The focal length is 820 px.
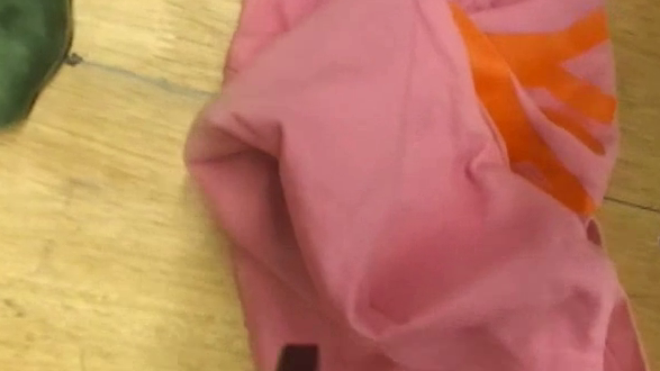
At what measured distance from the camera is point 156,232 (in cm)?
30.0

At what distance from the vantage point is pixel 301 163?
8.85 inches

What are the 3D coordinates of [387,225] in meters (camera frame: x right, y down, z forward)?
(0.016, 0.011, 0.233)

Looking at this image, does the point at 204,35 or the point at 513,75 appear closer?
the point at 513,75

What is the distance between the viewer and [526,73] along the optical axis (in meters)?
0.284

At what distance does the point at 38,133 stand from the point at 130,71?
38mm

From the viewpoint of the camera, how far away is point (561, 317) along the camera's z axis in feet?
0.797

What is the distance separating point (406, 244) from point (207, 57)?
107 mm

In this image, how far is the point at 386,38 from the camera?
0.802 ft

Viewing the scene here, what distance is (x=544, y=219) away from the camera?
0.797 ft

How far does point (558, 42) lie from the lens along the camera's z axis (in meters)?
0.287

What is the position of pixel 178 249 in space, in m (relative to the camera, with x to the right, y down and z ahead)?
(-0.054, 0.023, 0.300)

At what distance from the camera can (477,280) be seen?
233mm

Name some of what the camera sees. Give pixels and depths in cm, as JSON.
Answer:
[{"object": "pink garment", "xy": [430, 168], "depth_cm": 24.3}]

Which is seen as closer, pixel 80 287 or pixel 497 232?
pixel 497 232

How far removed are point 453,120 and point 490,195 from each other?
0.025m

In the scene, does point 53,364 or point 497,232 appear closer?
point 497,232

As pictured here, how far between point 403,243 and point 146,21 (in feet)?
0.410
